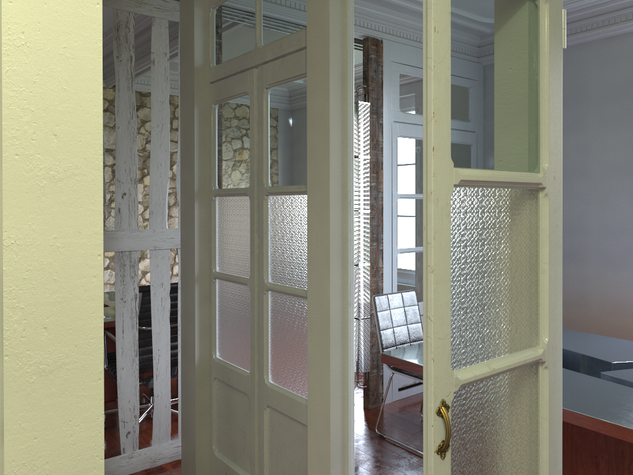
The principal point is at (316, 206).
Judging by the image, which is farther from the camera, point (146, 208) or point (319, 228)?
point (146, 208)

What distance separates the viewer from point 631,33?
3974 millimetres

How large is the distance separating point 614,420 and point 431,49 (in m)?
1.90

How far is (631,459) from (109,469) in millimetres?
2656

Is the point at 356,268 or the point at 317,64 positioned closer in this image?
the point at 317,64

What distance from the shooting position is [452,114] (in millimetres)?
1156

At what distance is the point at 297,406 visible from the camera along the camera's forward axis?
2.28 m

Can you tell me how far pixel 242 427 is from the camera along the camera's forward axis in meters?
2.68

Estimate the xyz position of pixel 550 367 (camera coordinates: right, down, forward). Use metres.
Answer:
(0.59, 0.40, 1.37)

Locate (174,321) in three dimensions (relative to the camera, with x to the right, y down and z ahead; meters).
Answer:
(-0.95, 0.76, 3.65)

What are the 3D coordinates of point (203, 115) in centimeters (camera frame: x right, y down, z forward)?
(-59, -48, 288)

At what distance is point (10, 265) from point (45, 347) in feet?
0.32

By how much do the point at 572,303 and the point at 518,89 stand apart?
3549mm

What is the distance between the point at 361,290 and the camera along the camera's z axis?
4022 millimetres

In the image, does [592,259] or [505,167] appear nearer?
[505,167]

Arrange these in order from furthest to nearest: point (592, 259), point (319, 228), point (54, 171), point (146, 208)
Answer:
point (146, 208) > point (592, 259) > point (319, 228) > point (54, 171)

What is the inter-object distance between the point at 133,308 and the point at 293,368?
121cm

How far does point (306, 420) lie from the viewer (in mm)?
2234

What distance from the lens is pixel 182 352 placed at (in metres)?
2.98

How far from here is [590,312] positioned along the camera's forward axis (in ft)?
13.8

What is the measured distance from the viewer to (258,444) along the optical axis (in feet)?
8.40

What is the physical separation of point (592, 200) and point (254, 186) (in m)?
2.92

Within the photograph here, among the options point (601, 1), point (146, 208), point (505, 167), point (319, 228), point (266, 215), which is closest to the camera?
point (505, 167)
